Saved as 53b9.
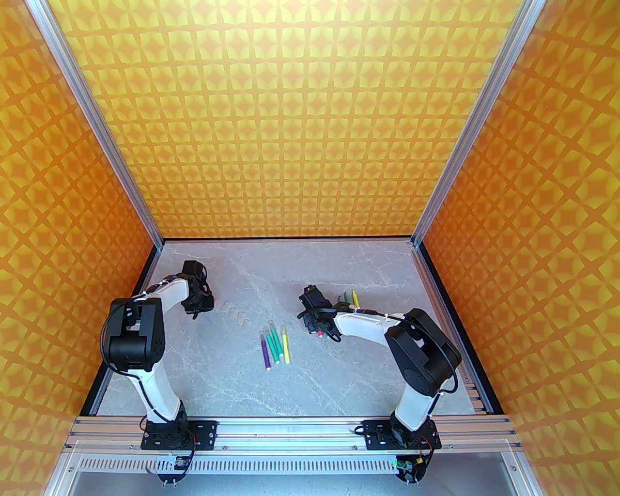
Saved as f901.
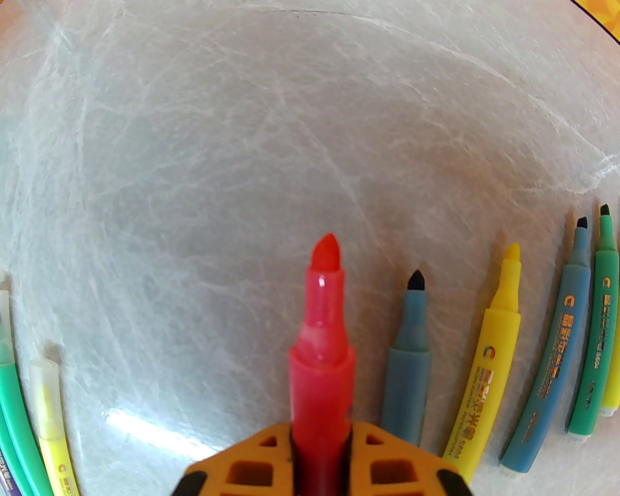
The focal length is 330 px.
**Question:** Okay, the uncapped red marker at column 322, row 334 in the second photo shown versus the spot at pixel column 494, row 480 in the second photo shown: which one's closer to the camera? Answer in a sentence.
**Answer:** The nearer one is the uncapped red marker at column 322, row 334 in the second photo shown.

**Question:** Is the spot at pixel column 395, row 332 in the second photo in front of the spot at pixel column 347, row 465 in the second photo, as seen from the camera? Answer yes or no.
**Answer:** No.

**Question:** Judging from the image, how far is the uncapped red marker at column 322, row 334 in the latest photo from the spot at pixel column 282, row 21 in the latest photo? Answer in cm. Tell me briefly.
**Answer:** roughly 14.1 centimeters

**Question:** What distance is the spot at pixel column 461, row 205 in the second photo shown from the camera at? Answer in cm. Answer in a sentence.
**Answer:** Its depth is about 11.6 centimeters.

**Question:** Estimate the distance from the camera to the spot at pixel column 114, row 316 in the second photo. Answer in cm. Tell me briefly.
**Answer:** Maybe 10.4 centimeters.

